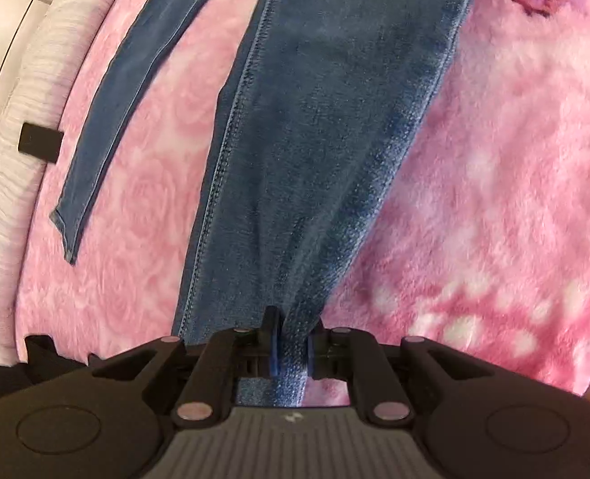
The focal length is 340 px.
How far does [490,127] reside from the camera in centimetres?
13.6

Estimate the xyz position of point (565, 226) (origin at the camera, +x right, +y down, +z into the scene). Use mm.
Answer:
(120, -5, 113)

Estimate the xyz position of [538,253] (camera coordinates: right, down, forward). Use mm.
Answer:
(107, 6, 120)

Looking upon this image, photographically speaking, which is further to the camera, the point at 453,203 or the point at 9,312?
the point at 9,312

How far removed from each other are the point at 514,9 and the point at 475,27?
3.0cm

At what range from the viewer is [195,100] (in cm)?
29.1

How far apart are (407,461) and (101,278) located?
424mm

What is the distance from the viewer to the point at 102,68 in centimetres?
48.7

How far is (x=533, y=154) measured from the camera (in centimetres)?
12.4

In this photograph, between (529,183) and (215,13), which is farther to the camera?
(215,13)

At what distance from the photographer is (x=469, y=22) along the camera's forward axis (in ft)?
0.467

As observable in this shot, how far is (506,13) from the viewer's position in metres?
0.129

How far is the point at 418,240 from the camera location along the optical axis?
15.5 cm

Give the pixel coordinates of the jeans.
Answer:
(327,136)

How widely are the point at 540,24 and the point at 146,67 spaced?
0.431 meters

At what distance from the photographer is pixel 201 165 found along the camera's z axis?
26.7 cm

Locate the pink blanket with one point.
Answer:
(503, 199)

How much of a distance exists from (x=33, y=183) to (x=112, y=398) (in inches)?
33.30

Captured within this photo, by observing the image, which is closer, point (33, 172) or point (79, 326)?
point (79, 326)
